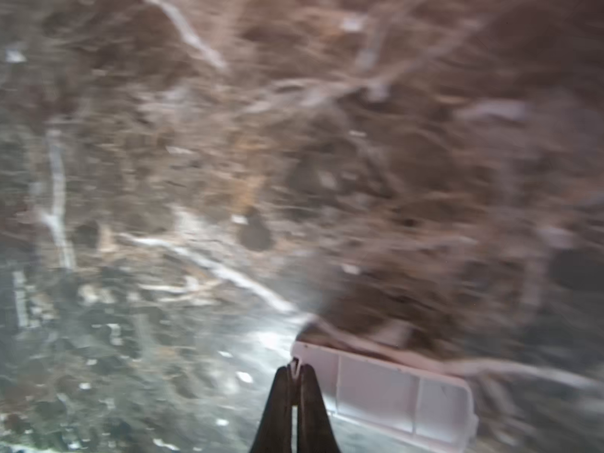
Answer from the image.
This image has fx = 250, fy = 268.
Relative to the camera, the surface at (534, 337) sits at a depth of 7 centimetres.
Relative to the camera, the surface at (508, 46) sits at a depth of 7 centimetres.
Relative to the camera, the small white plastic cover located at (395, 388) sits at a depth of 9 centimetres.
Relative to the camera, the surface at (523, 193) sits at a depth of 7 centimetres.
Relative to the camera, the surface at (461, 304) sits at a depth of 8 centimetres.
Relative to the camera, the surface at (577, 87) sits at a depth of 7 centimetres.
